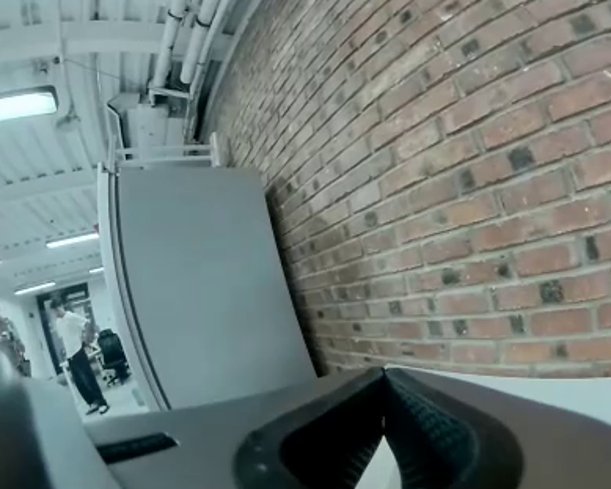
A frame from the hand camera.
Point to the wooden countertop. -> The camera can't see the wooden countertop from here.
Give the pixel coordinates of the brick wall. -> <580, 142>
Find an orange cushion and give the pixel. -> The camera can't see the orange cushion from here.
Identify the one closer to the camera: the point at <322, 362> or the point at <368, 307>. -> The point at <368, 307> is the nearer one.
